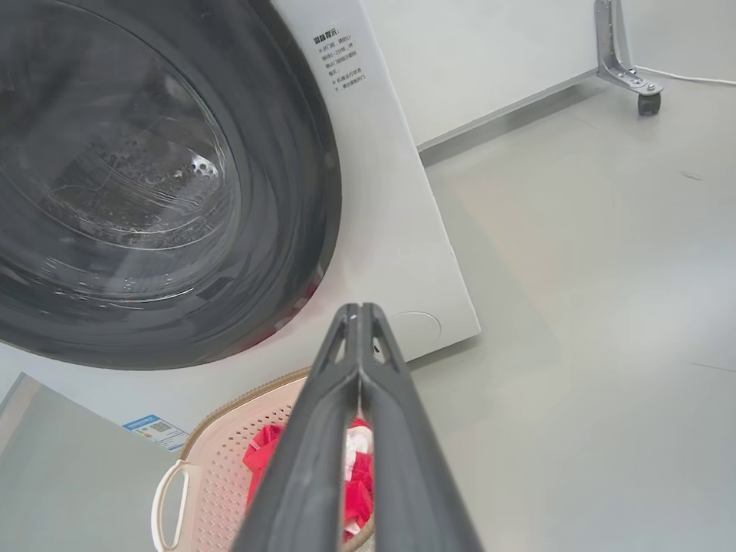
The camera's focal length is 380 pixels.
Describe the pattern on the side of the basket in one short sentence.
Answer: The basket's side is dotted with rows of small round holes.
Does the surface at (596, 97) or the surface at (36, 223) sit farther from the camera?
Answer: The surface at (596, 97)
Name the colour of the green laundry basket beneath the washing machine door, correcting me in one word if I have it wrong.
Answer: Pink
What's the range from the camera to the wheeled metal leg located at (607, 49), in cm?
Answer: 93.9 cm
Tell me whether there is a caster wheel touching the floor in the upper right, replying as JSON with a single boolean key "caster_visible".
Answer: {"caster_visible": true}
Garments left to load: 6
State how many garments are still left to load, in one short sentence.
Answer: There are 6 garments left to load.
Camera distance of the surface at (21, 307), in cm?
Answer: 44.5 cm
